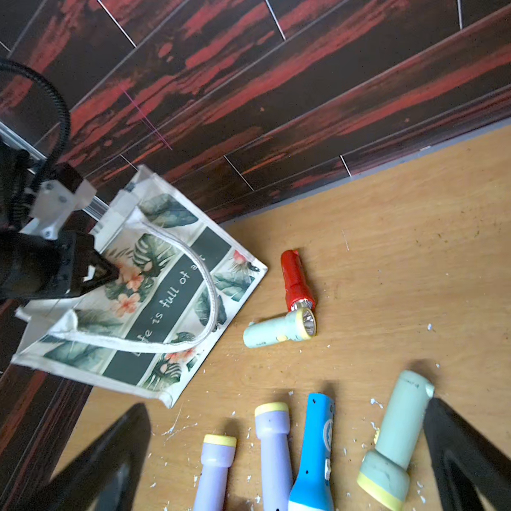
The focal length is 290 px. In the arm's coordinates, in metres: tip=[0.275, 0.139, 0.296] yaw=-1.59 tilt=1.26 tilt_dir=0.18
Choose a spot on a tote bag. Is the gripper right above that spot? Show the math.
Tote bag: pixel (172, 284)
Where the gripper would land: (432, 498)
Gap right in the picture ≈ -0.282 m
Gap up in the picture ≈ 0.250 m
Picture right, in the arm's axes = (cos(yaw), sin(yaw)) = (cos(-1.59), sin(-1.59)) = (-0.019, -1.000)
Picture up, in the arm's axes = (-sin(yaw), cos(yaw)) = (1.000, -0.019)
Move = gap right * picture right + gap up * picture up = -0.282 * (-0.019, -1.000) + 0.250 * (1.000, -0.019) = (0.255, 0.277) m
New position = tip + move = (0.275, 0.139) + (0.255, 0.277) = (0.530, 0.416) m
Distance to move = sqrt(0.255^2 + 0.277^2) = 0.377 m
Lined up (within 0.02 m)? 0.377 >= 0.02, so no
